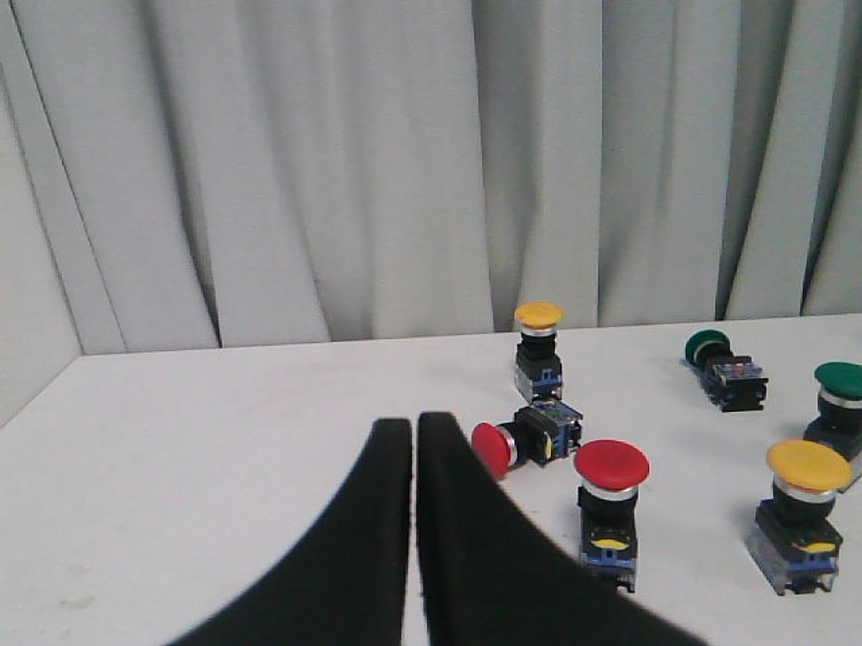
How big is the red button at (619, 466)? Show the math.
Actual span ≈ 3.7 cm
Edges: (576, 456), (646, 473)
Span in the image = √((646 − 576)² + (473 − 456)²) = 72 px
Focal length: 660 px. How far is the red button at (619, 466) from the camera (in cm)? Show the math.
Distance = focal length × actual span / span in the image = 660 × 3.7 / 72 = 33.9 cm
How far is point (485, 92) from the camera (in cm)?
60.1
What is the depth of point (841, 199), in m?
0.624
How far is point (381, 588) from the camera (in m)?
0.068
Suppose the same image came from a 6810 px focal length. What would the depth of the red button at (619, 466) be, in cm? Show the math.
Distance = focal length × actual span / span in the image = 6810 × 3.7 / 72 = 350.0 cm
